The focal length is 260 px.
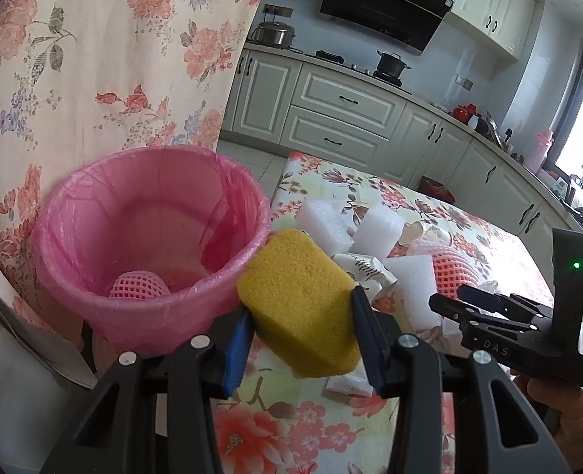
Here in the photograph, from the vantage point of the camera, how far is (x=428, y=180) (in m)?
1.64

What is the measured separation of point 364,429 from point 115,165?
40.0 cm

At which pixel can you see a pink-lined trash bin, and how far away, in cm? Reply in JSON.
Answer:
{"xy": [154, 244], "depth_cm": 35.8}

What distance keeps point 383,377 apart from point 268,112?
1.85m

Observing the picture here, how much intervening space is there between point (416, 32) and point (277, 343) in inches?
88.51

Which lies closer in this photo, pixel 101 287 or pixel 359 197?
pixel 101 287

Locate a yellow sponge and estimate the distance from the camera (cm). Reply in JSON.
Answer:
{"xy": [300, 302], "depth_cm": 10.7}

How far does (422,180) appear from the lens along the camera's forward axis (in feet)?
5.50

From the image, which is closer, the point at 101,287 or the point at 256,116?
the point at 101,287

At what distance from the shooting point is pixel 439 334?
0.898 feet

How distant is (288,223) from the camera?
1.180 ft

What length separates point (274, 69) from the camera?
1.45 meters

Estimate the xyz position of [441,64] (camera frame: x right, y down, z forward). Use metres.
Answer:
(1.275, -1.483, 1.535)

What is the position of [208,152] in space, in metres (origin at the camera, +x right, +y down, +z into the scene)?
(-0.104, -0.104, 0.293)

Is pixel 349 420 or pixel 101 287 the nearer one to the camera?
pixel 349 420

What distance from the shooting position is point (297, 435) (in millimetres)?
168

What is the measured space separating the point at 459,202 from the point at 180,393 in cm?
190.6

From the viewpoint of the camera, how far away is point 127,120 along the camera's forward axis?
0.936 feet

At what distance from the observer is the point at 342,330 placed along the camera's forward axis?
10.6cm

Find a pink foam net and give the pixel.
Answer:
[139, 286]
